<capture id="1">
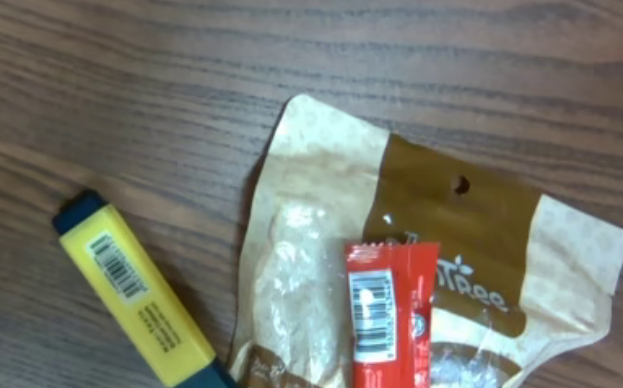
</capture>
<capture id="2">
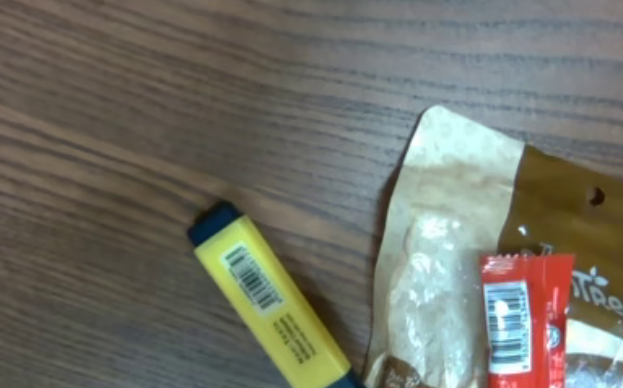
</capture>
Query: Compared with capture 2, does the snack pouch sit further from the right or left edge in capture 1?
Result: right
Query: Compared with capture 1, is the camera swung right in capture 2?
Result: no
